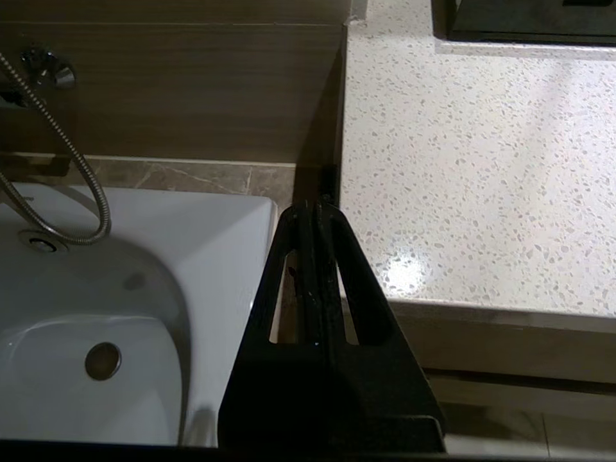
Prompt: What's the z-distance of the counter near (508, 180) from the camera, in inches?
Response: 14.0 inches

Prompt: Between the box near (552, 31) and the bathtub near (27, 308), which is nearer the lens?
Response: the box

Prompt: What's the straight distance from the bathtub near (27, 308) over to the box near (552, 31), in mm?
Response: 998 millimeters

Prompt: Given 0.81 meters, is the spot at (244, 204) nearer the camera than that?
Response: yes

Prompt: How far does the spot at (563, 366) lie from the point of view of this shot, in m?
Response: 0.528 meters

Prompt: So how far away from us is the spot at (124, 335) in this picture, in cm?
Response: 90.1 centimeters

